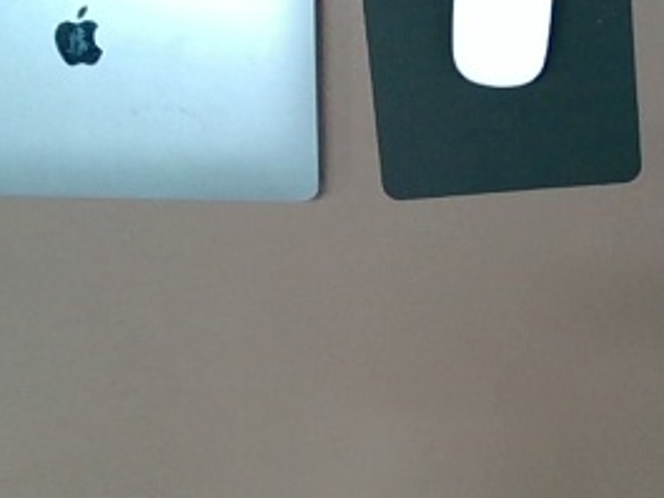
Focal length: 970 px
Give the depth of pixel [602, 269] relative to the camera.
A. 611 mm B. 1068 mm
A. 611 mm
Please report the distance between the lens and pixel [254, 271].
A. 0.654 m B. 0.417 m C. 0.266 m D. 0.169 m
A. 0.654 m
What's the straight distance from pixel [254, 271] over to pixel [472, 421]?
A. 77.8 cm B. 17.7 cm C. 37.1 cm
B. 17.7 cm
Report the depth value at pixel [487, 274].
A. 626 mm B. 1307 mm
A. 626 mm
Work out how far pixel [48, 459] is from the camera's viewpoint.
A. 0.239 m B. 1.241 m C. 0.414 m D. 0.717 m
D. 0.717 m
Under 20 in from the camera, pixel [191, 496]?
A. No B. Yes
A. No
